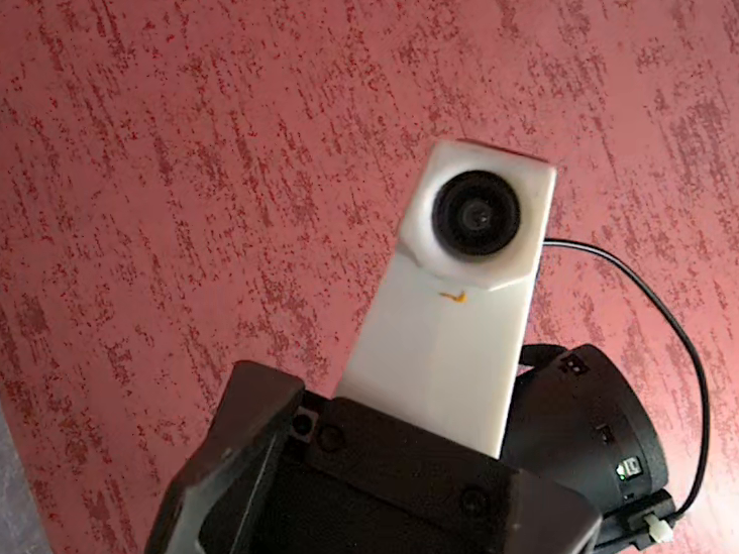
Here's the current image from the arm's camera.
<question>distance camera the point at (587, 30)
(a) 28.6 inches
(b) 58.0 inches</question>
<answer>(a) 28.6 inches</answer>
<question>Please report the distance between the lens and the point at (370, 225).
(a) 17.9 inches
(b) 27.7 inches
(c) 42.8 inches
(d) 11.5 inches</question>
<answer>(b) 27.7 inches</answer>
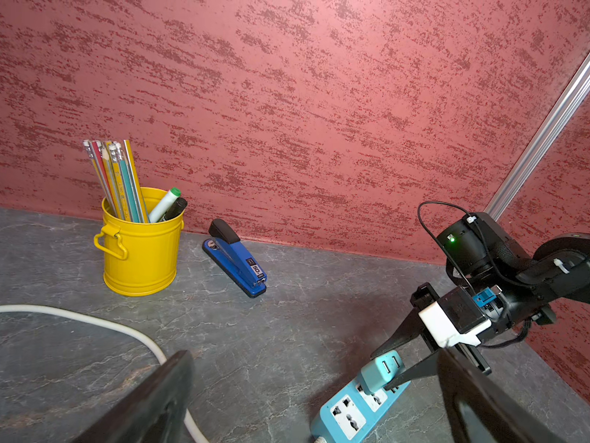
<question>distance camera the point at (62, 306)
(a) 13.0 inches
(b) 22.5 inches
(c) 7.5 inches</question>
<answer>(a) 13.0 inches</answer>
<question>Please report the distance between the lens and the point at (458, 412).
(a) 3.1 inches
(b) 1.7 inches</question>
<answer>(a) 3.1 inches</answer>
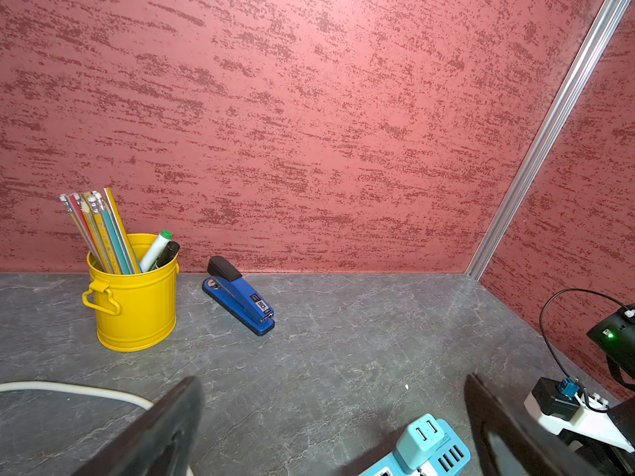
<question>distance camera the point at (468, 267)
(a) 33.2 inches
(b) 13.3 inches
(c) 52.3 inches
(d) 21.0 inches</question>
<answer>(a) 33.2 inches</answer>
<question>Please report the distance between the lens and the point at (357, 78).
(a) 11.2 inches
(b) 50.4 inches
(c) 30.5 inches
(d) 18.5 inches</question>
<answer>(d) 18.5 inches</answer>
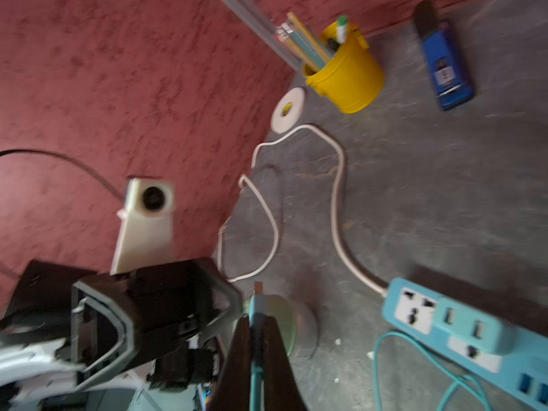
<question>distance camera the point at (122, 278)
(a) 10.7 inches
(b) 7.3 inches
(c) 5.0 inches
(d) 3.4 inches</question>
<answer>(b) 7.3 inches</answer>
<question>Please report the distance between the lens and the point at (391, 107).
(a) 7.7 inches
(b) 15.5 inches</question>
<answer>(b) 15.5 inches</answer>
